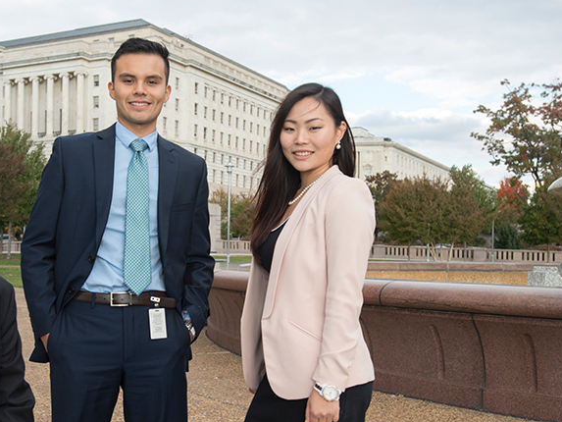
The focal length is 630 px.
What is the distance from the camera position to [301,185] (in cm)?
274

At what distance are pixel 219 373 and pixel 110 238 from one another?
460 centimetres

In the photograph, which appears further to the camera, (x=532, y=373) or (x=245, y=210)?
(x=245, y=210)

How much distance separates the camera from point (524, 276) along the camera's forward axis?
20493mm

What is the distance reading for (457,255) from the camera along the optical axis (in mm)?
43062

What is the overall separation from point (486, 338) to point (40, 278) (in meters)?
3.98

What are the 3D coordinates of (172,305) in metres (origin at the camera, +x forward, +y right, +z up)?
(2.77, -0.49, -0.43)

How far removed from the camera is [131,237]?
2719 millimetres

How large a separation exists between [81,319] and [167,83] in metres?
1.17

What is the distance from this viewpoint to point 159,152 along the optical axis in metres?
2.96

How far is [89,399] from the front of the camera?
256 cm

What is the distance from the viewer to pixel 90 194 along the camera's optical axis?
2757mm

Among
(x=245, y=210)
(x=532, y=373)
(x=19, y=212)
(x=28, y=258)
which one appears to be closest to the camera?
(x=28, y=258)

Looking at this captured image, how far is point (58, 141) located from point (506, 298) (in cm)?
382

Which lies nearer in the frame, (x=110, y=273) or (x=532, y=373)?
(x=110, y=273)

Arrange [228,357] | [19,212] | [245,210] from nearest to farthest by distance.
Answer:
[228,357] < [19,212] < [245,210]

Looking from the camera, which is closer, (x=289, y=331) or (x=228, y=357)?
(x=289, y=331)

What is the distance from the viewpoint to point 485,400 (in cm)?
545

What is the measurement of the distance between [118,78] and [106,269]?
0.87 meters

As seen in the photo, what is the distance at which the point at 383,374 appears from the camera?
6.07m

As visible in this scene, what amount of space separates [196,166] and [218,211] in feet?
121

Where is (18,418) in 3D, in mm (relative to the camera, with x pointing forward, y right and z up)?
(2020, -899, -710)

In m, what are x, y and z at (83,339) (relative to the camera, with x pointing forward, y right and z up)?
(2.55, -0.83, -0.54)
